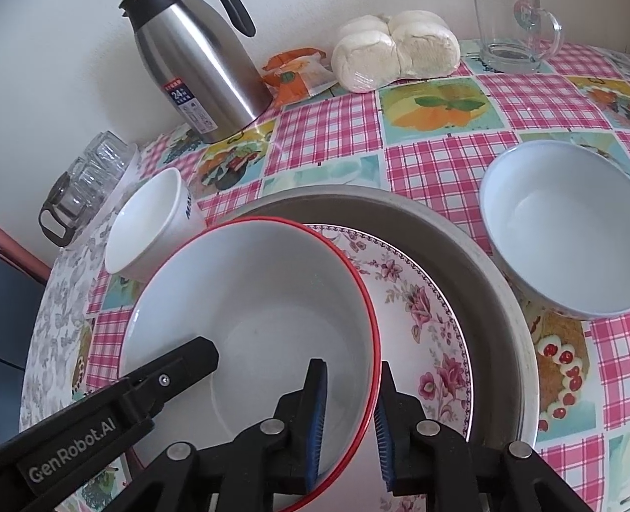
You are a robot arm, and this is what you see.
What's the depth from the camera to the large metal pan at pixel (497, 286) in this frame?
11.2 centimeters
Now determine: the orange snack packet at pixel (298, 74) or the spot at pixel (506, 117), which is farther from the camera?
the orange snack packet at pixel (298, 74)
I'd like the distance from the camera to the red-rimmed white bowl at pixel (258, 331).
15.8 centimeters
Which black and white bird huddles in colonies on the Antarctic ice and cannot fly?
The emperor penguin
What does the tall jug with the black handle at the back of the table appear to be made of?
Its body looks like stainless steel.
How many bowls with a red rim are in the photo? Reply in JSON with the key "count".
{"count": 1}
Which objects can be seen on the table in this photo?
There are white bowls, a floral plate, a large metal basin, a steel jug, an orange packet, a wrapped white bundle and some clear glassware.
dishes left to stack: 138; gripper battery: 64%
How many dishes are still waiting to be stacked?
There are 138 dishes left to stack.
